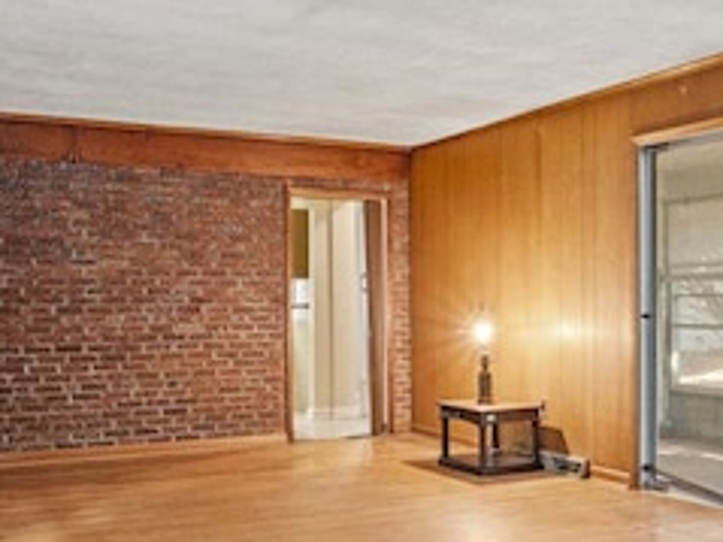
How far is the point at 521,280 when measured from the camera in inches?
272

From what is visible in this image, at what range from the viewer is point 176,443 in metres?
7.14

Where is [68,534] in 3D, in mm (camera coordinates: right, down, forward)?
(-1493, 1337, 4549)

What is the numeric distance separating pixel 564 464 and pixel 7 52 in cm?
438

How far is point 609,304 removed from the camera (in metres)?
6.11

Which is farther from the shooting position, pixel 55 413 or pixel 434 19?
pixel 55 413

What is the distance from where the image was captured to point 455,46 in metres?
5.07

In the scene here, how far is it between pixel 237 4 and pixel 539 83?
2.34 meters

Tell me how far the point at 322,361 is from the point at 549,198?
3442 mm

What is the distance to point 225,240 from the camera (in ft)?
24.3

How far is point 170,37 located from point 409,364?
14.1 feet

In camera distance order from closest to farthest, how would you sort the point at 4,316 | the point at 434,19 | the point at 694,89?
the point at 434,19 < the point at 694,89 < the point at 4,316

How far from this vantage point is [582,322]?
20.8ft

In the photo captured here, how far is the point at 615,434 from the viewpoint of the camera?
607cm

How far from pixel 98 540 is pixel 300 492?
153 cm

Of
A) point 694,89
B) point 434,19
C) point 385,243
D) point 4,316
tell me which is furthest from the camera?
point 385,243

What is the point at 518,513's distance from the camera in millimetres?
5155

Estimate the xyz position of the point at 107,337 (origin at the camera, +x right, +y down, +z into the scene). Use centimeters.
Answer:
(-195, 51, 692)

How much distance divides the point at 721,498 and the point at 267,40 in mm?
3599

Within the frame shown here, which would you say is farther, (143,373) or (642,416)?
(143,373)

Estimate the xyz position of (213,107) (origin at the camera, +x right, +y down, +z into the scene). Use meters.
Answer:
(-1.04, -1.12, 6.41)

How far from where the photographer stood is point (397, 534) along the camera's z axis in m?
4.64
